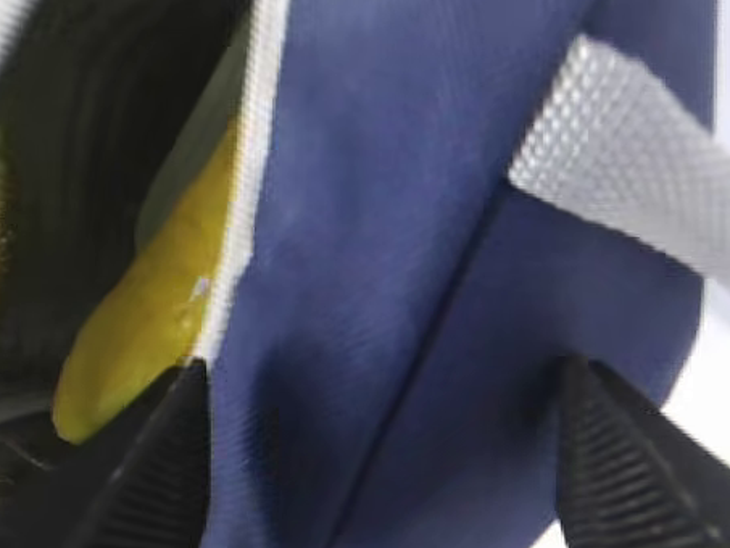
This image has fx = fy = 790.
1. Depth of the spot at pixel (550, 252) from the viewer? Answer in a sentence.
In camera coordinates, the spot at pixel (550, 252) has a depth of 11.0 cm.
2. Depth of the spot at pixel (661, 505) from the viewer? Answer in a sentence.
In camera coordinates, the spot at pixel (661, 505) has a depth of 8.3 cm.
3. Depth of the spot at pixel (163, 344) from the viewer? Answer in a sentence.
In camera coordinates, the spot at pixel (163, 344) has a depth of 21.7 cm.
4. Depth of the spot at pixel (481, 427) from the viewer? Answer in a sentence.
In camera coordinates, the spot at pixel (481, 427) has a depth of 11.9 cm.
5. Depth of the spot at pixel (414, 395) from the viewer? Answer in a sentence.
In camera coordinates, the spot at pixel (414, 395) has a depth of 11.0 cm.
6. Depth of the spot at pixel (171, 386) from the viewer? Answer in a sentence.
In camera coordinates, the spot at pixel (171, 386) has a depth of 10.9 cm.
7. Length of the straight line joining the spot at pixel (481, 427) and the spot at pixel (240, 542)? Reply in plain English.
Straight-line distance, the spot at pixel (481, 427) to the spot at pixel (240, 542): 4.2 cm.
8. Guess how far the spot at pixel (240, 542) is from the lens. Answer in a sentence.
The camera depth at the spot at pixel (240, 542) is 12.6 cm.
